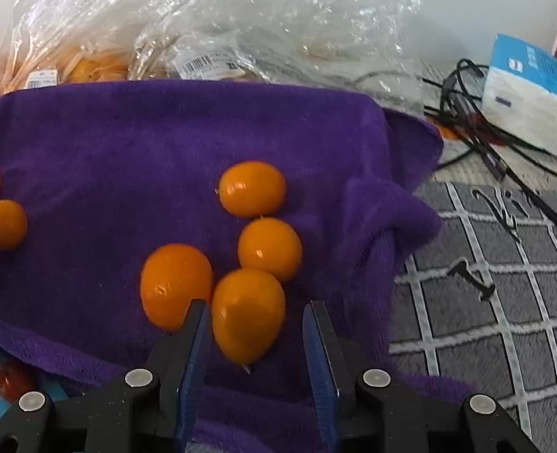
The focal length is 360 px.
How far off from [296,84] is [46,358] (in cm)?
24.3

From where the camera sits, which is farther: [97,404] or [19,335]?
[19,335]

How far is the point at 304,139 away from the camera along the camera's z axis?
23.6 cm

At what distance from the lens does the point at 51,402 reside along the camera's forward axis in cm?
6.3

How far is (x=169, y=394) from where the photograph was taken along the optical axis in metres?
0.072

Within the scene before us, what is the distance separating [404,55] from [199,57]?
0.181 metres

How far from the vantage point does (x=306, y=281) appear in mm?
177

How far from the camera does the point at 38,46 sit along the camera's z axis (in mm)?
284

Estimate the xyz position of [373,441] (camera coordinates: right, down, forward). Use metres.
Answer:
(0.021, 0.046, 0.065)

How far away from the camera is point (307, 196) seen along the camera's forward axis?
21.2cm

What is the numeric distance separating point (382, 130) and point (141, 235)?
158 mm

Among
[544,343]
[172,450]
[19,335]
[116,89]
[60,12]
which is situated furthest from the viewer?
[60,12]

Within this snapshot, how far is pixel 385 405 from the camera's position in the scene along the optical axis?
0.069 metres

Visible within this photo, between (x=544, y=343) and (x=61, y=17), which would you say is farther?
(x=61, y=17)

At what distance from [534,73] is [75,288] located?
0.389 meters

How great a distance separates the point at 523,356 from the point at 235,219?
176 millimetres

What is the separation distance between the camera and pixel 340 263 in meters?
0.182

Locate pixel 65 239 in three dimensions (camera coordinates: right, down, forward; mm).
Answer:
(-130, 9, 192)

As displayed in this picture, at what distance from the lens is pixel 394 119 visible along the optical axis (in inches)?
9.10

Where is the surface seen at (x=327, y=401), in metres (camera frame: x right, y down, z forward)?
(0.012, 0.041, 0.076)

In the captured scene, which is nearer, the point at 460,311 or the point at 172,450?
the point at 172,450

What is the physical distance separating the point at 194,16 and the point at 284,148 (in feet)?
0.534

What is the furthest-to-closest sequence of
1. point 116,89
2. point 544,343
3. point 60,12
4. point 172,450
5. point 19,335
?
point 60,12 > point 116,89 > point 544,343 > point 19,335 > point 172,450
